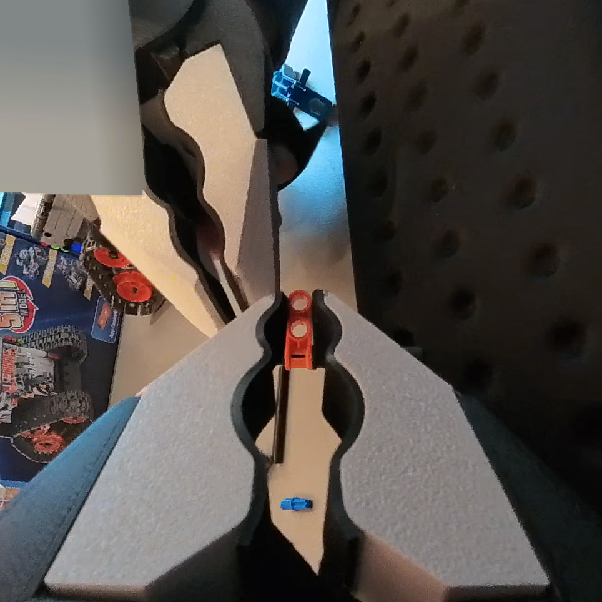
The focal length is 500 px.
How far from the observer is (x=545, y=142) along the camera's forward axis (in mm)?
134

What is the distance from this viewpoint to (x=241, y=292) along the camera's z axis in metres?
0.150

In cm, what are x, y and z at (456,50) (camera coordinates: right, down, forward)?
(5.1, -8.0, 17.6)

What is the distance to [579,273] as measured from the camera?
11.4cm

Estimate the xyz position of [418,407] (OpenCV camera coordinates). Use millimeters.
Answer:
(21, 20, 91)

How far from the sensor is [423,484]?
0.074 meters

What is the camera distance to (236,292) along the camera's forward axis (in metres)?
0.151

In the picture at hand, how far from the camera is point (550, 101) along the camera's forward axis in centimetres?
13.7

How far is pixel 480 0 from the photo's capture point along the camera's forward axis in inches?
6.82

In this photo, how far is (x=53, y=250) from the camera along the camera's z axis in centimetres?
56.1

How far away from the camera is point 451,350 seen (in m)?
0.138

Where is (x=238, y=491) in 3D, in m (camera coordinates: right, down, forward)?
(-0.010, 0.029, 0.073)
